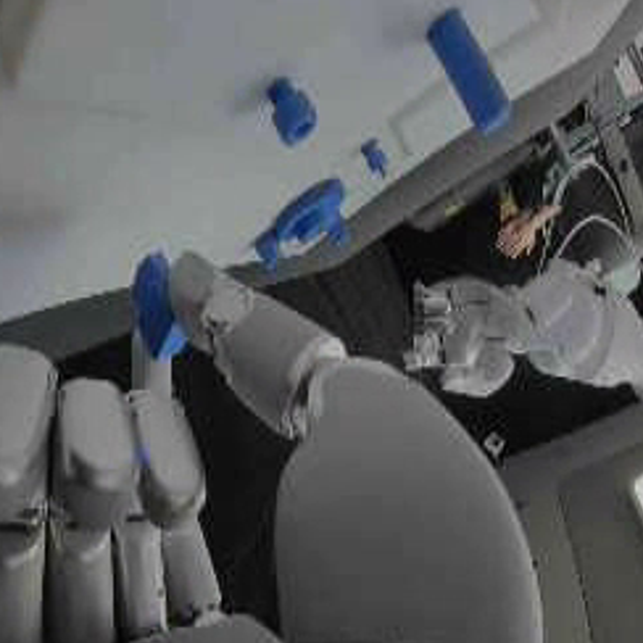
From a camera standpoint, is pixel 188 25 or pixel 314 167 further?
pixel 314 167

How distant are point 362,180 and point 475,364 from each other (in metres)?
0.199

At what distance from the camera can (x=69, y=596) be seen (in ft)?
0.195

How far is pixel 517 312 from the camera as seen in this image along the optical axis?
0.392 meters

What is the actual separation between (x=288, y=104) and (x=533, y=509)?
3.176 meters

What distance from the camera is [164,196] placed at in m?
0.145

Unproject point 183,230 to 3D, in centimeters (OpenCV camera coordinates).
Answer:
(-7.4, -4.3, 18.8)

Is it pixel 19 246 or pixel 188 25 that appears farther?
pixel 19 246

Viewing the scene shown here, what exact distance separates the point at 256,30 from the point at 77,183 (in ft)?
0.226

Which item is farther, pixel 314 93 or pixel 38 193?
pixel 314 93

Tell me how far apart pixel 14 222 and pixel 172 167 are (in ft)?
0.205

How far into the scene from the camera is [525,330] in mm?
390

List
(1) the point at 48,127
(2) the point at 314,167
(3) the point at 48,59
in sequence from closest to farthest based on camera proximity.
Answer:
(3) the point at 48,59
(1) the point at 48,127
(2) the point at 314,167

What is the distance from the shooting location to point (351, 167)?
0.896ft

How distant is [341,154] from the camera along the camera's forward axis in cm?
23.3

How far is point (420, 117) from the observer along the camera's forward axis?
0.740ft

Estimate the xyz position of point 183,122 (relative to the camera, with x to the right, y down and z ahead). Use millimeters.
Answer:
(-37, -49, 96)

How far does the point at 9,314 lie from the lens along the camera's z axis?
0.124 meters

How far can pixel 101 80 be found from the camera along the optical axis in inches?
2.41

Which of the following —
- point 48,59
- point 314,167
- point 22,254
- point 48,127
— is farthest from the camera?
point 314,167

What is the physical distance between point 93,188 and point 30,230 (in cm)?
2.6

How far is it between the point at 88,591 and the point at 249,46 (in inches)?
4.74

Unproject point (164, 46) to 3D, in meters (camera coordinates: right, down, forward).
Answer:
(-0.030, -0.051, 0.067)
